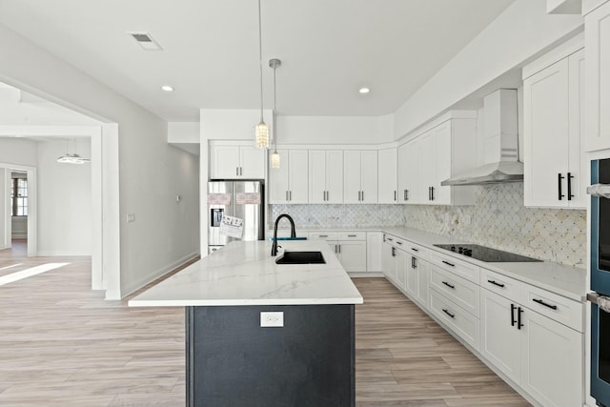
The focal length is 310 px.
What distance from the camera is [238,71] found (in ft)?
11.8

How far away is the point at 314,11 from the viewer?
2.49 metres

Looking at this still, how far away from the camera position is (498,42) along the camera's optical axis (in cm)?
259

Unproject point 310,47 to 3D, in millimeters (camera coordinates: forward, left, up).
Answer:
(3051, -52, 1536)

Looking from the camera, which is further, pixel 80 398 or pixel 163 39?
pixel 163 39

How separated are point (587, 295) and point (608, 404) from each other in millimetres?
521

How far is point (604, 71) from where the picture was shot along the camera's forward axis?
1.53 m

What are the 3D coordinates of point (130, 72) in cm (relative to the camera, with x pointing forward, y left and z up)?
(368, 207, 155)

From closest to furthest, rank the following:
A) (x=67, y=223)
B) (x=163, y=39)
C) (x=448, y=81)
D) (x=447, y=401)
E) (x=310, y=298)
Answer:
(x=310, y=298) → (x=447, y=401) → (x=163, y=39) → (x=448, y=81) → (x=67, y=223)

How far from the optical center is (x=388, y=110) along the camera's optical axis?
17.2 ft

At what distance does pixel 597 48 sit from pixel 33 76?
433cm

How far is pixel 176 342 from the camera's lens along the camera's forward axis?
309 centimetres

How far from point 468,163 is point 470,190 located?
12.6 inches

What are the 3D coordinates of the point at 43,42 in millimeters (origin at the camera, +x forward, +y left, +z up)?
(2957, 2492, 1534)

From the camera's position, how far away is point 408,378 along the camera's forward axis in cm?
245

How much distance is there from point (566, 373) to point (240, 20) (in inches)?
131

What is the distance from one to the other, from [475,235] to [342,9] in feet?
9.46

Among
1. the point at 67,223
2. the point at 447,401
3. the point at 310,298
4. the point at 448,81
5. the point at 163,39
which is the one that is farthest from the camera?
the point at 67,223

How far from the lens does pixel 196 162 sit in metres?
7.86

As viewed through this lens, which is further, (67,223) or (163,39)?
(67,223)

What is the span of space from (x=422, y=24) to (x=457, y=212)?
8.02ft

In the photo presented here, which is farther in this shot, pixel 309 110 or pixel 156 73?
pixel 309 110

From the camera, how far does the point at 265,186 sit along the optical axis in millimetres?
5223
